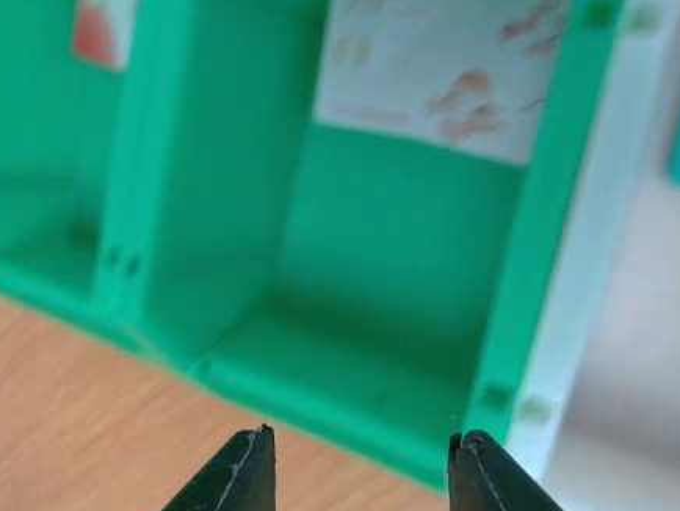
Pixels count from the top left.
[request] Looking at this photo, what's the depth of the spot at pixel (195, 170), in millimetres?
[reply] Approximately 191 millimetres.
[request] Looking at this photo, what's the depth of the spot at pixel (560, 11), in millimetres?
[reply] Approximately 186 millimetres.
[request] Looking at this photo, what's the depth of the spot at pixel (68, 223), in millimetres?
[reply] Approximately 302 millimetres.
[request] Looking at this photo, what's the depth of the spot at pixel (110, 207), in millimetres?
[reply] Approximately 189 millimetres.
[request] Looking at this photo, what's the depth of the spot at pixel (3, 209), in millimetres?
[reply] Approximately 272 millimetres.
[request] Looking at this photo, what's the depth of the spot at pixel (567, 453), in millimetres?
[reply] Approximately 206 millimetres.
